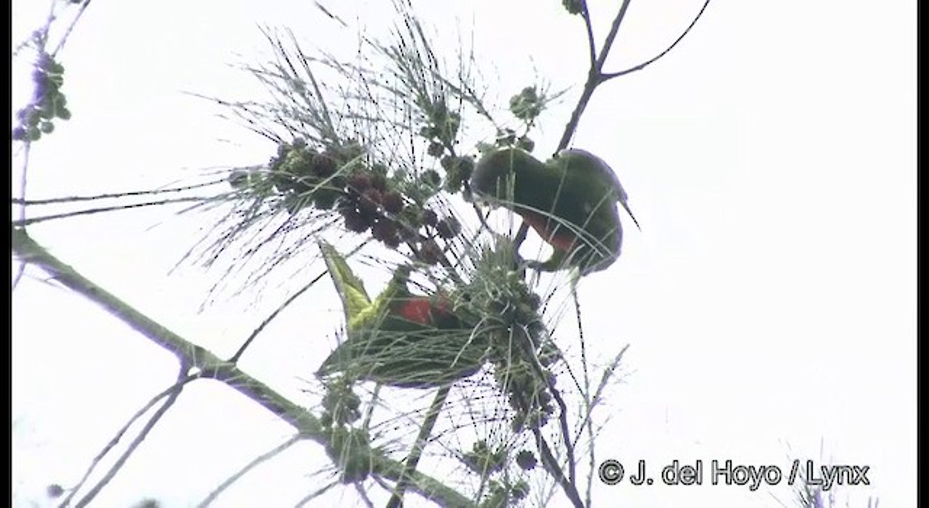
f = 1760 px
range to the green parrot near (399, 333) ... 1.76 metres
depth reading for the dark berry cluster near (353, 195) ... 1.74 metres
